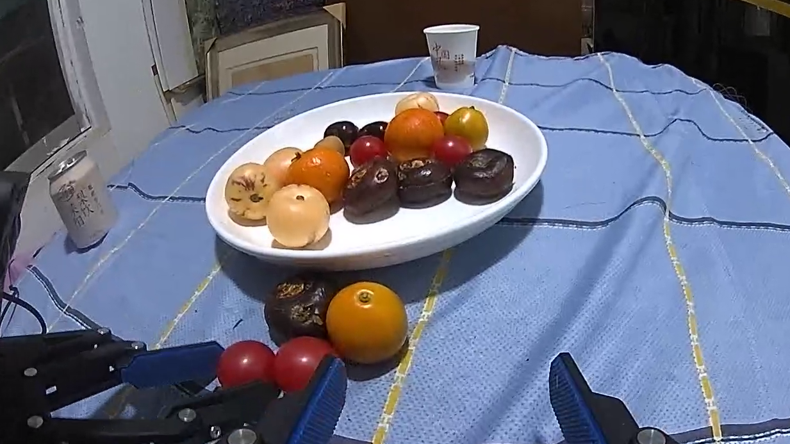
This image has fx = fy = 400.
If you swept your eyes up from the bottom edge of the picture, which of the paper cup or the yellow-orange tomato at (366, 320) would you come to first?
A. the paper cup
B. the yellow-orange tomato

B

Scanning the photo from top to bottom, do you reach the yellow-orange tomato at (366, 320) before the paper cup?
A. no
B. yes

A

